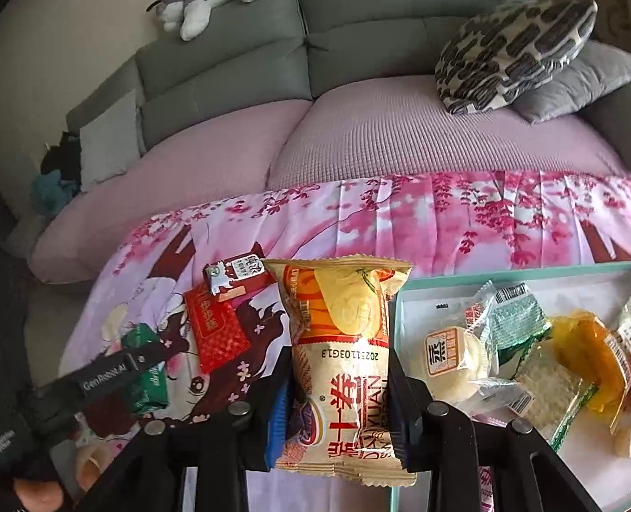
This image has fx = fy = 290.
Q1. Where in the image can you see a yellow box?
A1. not found

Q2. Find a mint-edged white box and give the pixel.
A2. (562,276)

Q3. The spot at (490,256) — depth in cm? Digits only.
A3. 25.7

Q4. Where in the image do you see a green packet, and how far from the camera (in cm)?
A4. (146,381), 17.1 centimeters

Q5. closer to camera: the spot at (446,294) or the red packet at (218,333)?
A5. spot at (446,294)

